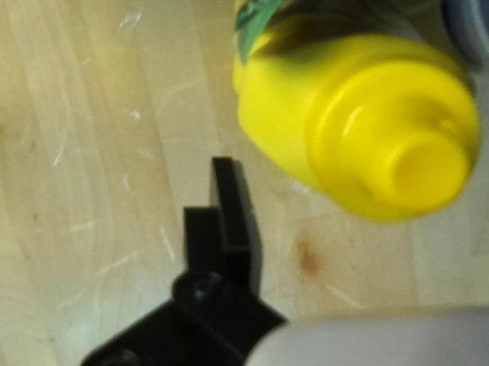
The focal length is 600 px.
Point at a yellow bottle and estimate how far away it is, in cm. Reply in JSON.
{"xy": [358, 109], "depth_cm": 14.0}
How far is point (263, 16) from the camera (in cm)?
15.4
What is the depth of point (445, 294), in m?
0.30
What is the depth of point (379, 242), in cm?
29.7
